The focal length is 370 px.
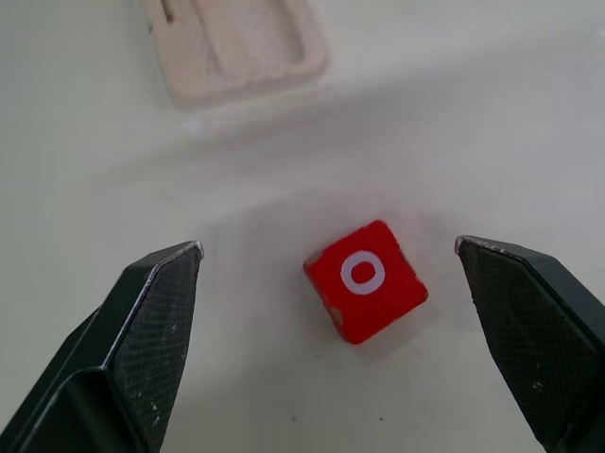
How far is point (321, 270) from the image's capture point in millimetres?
118

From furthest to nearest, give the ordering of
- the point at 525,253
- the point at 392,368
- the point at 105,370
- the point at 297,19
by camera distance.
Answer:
1. the point at 297,19
2. the point at 392,368
3. the point at 525,253
4. the point at 105,370

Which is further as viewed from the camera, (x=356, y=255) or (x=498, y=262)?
(x=356, y=255)

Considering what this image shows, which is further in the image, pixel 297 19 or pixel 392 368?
pixel 297 19

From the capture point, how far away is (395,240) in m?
0.120

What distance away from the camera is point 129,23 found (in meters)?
0.144

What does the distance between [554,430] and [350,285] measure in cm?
6.2

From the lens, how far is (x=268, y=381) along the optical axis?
0.367 ft

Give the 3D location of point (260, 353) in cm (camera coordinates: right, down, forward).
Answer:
(-1.2, 3.9, 11.5)

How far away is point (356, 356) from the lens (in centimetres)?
11.6

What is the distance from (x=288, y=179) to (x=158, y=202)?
0.152 feet

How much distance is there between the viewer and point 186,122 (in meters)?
0.137

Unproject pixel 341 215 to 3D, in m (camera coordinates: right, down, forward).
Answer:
(0.015, -0.004, 0.129)

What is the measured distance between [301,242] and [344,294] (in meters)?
0.023

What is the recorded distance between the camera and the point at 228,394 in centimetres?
10.7

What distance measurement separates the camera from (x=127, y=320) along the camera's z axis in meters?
0.063

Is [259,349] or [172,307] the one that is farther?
[259,349]

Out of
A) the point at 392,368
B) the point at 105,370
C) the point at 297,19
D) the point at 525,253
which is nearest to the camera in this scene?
the point at 105,370

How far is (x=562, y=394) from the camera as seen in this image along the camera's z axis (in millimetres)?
63

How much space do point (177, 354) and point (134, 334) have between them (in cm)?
2.0

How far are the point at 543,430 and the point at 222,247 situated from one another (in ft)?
0.315

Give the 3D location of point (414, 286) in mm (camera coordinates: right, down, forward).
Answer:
(37, 19, 116)

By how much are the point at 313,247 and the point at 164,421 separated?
0.069m
